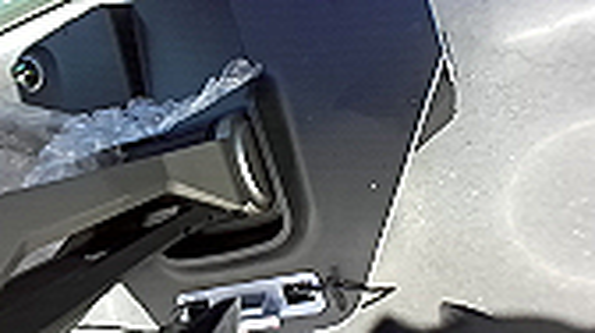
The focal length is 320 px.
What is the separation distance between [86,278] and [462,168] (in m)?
0.647

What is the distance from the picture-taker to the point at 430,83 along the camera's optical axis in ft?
1.168

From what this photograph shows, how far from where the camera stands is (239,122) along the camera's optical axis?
0.361 meters

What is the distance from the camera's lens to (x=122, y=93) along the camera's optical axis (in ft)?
1.626

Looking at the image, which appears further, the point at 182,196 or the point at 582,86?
the point at 582,86

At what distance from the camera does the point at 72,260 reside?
0.240m

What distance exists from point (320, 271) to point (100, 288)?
0.841 ft

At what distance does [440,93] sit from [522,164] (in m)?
0.374

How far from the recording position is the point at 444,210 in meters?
0.667

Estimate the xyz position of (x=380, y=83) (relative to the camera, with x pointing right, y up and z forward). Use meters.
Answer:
(0.098, 0.096, 0.370)

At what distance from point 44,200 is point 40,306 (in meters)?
0.063

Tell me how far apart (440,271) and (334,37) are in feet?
1.817

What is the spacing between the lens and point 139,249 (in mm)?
240

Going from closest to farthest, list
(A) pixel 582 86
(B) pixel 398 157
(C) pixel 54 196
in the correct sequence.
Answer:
(C) pixel 54 196 < (B) pixel 398 157 < (A) pixel 582 86

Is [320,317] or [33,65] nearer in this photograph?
[320,317]

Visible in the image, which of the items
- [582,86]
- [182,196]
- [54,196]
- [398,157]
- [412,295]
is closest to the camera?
[54,196]

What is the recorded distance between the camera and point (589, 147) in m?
0.589

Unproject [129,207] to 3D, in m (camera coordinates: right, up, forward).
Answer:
(-0.121, -0.030, 0.231)

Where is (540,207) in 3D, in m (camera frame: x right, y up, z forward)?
(0.475, -0.080, 0.622)

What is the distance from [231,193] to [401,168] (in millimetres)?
193

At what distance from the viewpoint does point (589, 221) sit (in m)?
0.608

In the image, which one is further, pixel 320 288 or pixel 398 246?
pixel 398 246

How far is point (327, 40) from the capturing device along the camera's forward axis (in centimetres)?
38.4
